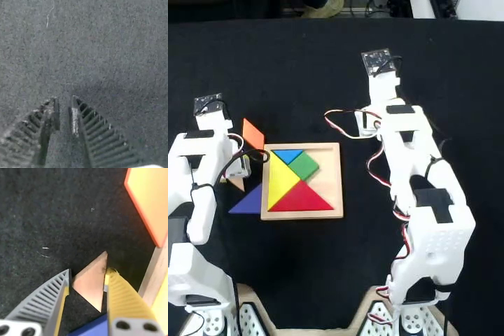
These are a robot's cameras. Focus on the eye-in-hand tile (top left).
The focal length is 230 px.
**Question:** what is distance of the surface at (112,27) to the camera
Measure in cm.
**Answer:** The surface at (112,27) sits about 14.3 cm away.

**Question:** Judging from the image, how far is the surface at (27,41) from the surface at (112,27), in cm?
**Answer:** About 5.3 cm.

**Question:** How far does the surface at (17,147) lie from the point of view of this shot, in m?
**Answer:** The camera is 0.092 m from the surface at (17,147).

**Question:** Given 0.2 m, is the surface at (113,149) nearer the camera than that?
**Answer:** Yes.

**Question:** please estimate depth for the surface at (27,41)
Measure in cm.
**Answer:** Approximately 14.0 cm.

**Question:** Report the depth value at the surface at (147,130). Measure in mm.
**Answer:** The camera is 146 mm from the surface at (147,130).

